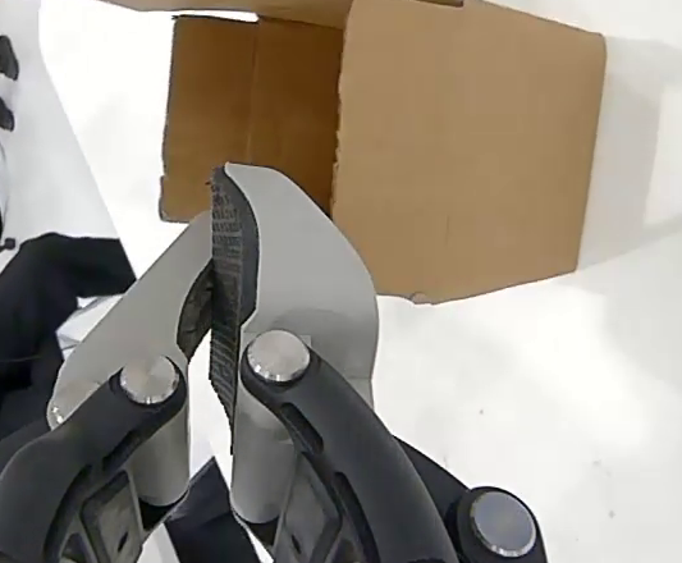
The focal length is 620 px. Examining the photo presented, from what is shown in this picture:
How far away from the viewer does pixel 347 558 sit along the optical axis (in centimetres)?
7.5

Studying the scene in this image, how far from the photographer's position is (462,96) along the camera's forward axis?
160 mm

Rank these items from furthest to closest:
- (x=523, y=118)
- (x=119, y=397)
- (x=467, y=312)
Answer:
(x=467, y=312)
(x=523, y=118)
(x=119, y=397)

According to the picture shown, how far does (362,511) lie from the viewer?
0.07m

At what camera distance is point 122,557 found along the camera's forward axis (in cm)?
8.2

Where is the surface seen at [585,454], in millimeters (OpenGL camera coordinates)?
(80, -61, -236)

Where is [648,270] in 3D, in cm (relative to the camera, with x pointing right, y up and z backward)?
(9.3, 0.2, -21.2)

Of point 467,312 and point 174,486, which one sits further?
point 467,312

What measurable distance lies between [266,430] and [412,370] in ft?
0.67

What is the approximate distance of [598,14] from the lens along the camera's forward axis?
20.8 cm

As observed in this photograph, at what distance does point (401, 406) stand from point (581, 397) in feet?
0.28

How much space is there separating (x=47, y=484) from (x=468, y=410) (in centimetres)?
21.8

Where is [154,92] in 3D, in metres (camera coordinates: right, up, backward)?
(-0.135, 0.124, -0.400)

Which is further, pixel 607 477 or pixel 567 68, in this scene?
pixel 607 477

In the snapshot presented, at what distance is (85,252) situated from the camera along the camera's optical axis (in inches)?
41.50

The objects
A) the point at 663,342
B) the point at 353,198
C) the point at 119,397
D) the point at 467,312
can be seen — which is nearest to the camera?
the point at 119,397

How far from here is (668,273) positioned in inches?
8.18

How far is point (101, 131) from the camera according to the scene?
1.493 feet

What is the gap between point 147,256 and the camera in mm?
427

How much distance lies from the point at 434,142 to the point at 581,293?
0.326ft

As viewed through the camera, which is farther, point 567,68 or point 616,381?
point 616,381

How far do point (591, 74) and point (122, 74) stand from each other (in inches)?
13.49
